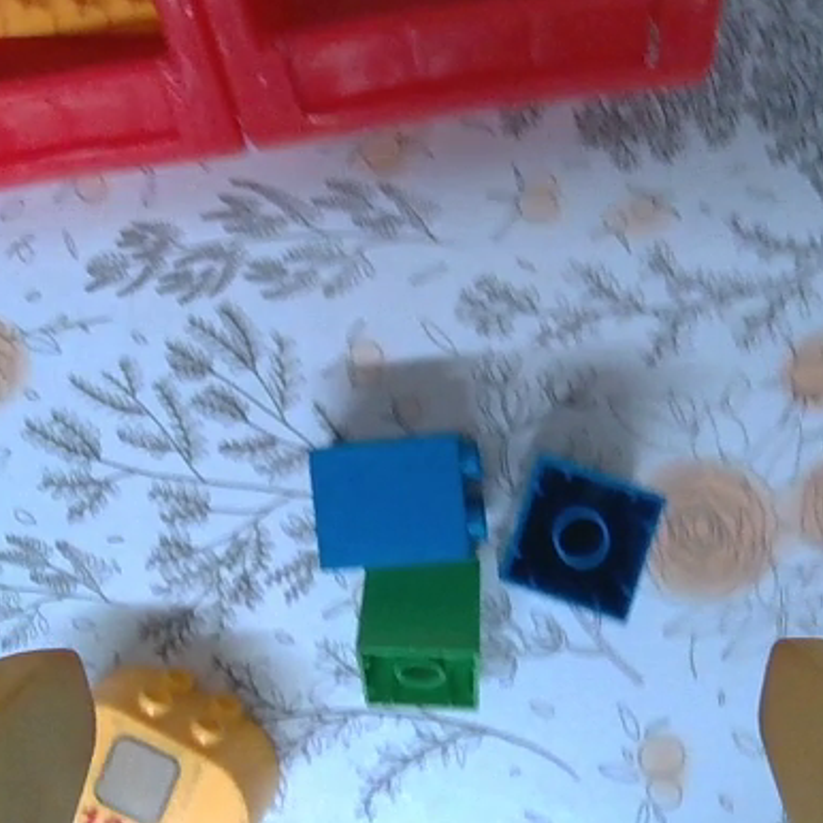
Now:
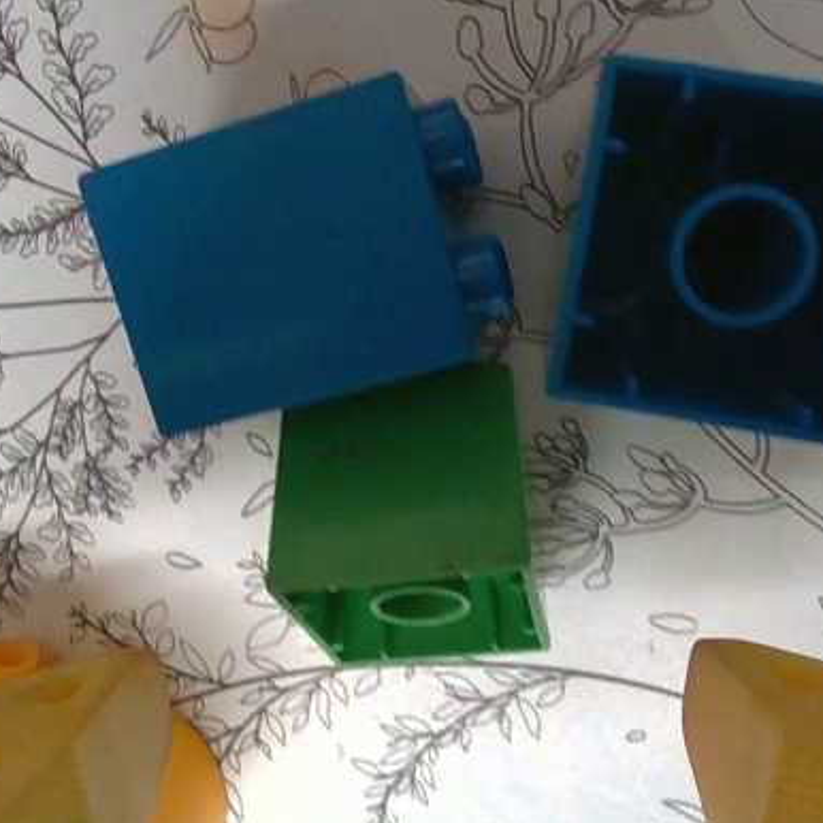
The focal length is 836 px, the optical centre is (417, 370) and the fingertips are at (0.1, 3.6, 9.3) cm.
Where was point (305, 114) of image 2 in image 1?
[415, 445]
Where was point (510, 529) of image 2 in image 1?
[471, 640]
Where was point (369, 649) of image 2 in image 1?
[386, 697]
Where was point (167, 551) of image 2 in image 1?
[277, 631]
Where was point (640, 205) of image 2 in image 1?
[545, 512]
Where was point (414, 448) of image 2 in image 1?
[430, 595]
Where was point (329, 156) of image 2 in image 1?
[421, 464]
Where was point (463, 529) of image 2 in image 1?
[448, 636]
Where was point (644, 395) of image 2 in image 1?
[538, 586]
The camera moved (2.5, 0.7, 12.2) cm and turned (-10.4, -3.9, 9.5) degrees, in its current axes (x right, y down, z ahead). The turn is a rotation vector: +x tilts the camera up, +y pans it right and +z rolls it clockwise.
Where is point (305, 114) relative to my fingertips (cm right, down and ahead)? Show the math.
In image 1: (415, 445)
Lens distortion: small
Corrected for the turn = (415, 445) rotated by (10.4, 3.9, -9.5) degrees = (472, 288)
Shift in y = 288 − 114 = 174 px
Pixels from centre = 288 − 370 = -82 px
Depth = (focal length × move down − pixels from centre × move ahead) / shift = (836 × 0.7 − (-82) × 12.2) / 174 = (585.2 − (-1000.4)) / 174 = 1585.6 / 174 = 9.1 cm
Right of the camera = (x − centre x) × depth / focal length = (305 − 417) × 9.1 / 836 = -1.2 cm
Down from the camera = (y − centre y) × depth / focal length = (114 − 370) × 9.1 / 836 = -2.8 cm
Offset = (right, down, depth) − fingertips = (-1.2, -2.8, 9.1) − (0.1, 3.6, 9.3) = (-1.3, -6.4, -0.2) cm
Would closing now pinch that exact spot? no
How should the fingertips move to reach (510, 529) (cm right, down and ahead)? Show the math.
In image 1: (471, 640)
Lens distortion: too large to triangulate
Depth by eye ≈ 9.6 cm
Right of the camera = (x − centre x) × depth / focal length = (510 − 417) × 9.6 / 836 = 1.1 cm
Down from the camera = (y − centre y) × depth / focal length = (529 − 370) × 9.6 / 836 = 1.8 cm
Offset = (right, down, depth) − fingertips = (1.1, 1.8, 9.6) − (0.1, 3.6, 9.3) = (1.0, -1.8, 0.3) cm
Would closing now pinch that exact spot? maybe
